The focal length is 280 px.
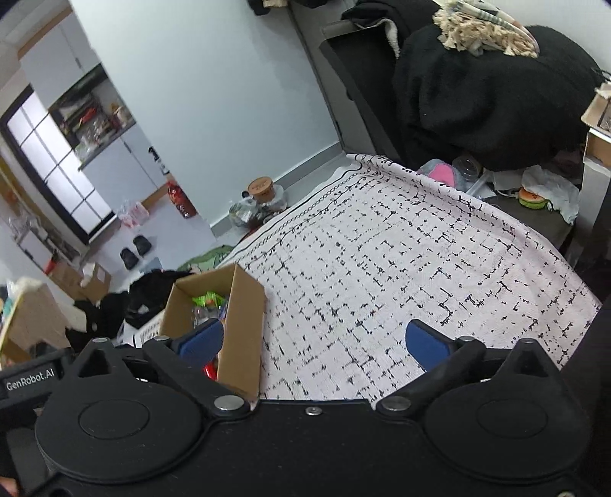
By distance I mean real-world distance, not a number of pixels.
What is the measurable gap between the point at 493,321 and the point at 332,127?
1.49 metres

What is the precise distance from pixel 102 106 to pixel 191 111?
180.3 centimetres

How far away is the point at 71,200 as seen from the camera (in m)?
2.18

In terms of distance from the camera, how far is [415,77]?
409 mm

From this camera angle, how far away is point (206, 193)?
1410mm

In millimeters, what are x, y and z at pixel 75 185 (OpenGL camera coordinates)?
(-2492, 692, -2139)

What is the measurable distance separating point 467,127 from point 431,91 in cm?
8.7

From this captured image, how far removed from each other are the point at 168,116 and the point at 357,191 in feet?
3.51

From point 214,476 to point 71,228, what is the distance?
346.6cm

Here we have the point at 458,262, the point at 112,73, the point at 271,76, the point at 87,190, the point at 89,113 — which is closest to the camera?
the point at 458,262

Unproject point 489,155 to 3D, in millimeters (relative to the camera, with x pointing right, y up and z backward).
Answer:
(295, 163, -394)

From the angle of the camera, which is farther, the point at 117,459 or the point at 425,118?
the point at 425,118

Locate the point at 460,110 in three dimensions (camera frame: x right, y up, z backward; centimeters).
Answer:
(23.9, 23.0, -37.9)

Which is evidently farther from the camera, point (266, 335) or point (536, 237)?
point (266, 335)

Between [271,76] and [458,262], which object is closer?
[458,262]

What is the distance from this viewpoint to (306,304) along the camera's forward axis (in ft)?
1.49

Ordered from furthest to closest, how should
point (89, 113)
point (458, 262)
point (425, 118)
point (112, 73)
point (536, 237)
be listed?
point (89, 113) > point (112, 73) > point (425, 118) > point (458, 262) > point (536, 237)

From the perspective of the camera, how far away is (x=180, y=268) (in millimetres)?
1454

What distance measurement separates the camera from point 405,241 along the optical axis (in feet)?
1.47

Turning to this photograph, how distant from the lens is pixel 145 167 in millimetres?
2103

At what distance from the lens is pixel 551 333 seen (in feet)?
0.82

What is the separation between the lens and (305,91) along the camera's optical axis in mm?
1357

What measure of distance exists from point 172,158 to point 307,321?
1193mm
